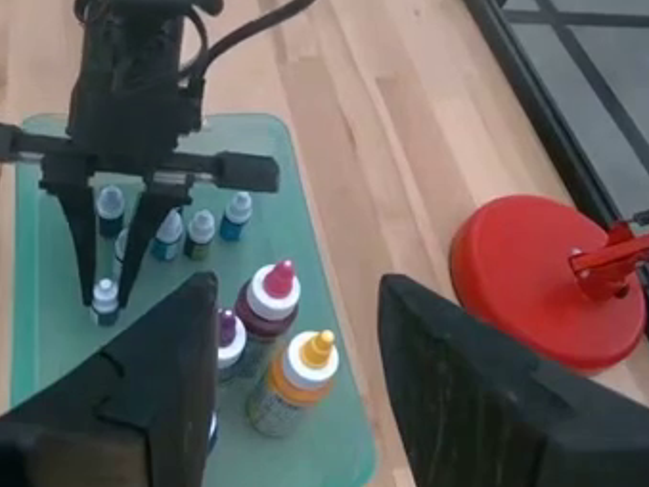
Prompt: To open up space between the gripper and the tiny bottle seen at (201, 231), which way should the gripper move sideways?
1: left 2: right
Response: 2

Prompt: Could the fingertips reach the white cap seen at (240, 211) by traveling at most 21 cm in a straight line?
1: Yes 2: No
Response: 2

